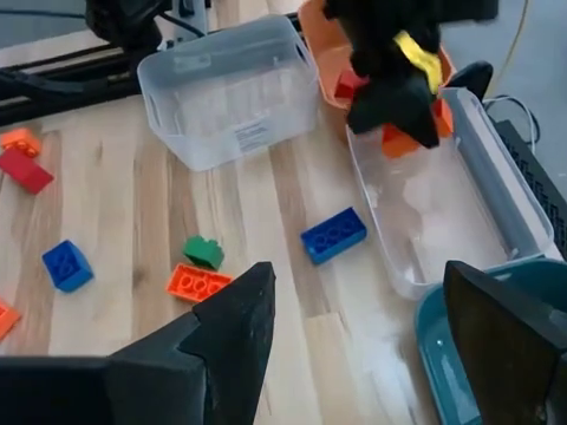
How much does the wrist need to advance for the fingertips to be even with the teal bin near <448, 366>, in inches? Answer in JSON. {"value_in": 7.2}
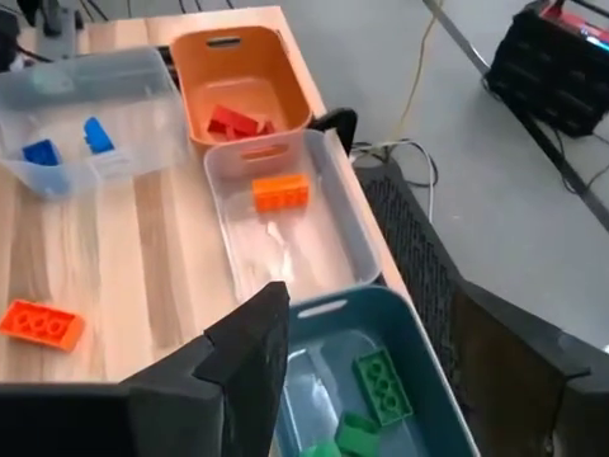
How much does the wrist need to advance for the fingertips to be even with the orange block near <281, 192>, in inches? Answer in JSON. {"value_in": 14.6}
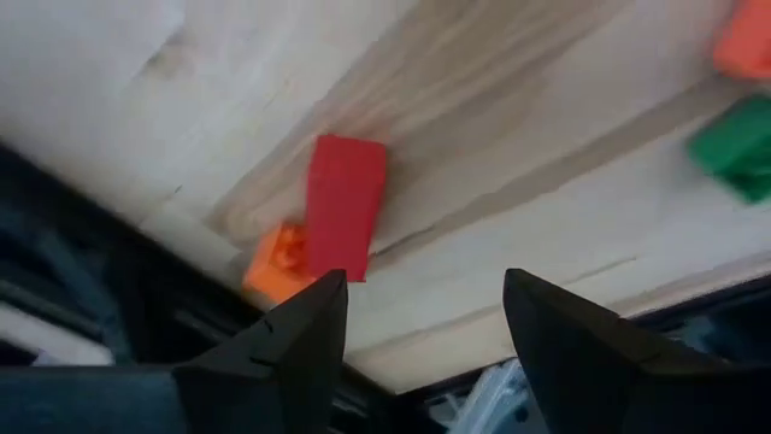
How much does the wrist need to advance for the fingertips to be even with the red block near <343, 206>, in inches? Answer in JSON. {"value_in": 2.4}
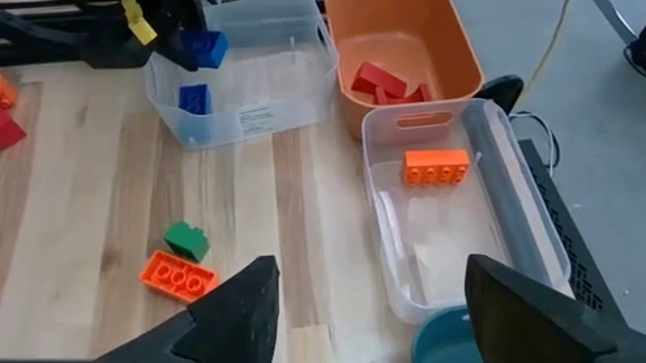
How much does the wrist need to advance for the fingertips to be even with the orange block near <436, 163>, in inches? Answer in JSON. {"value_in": 12.8}
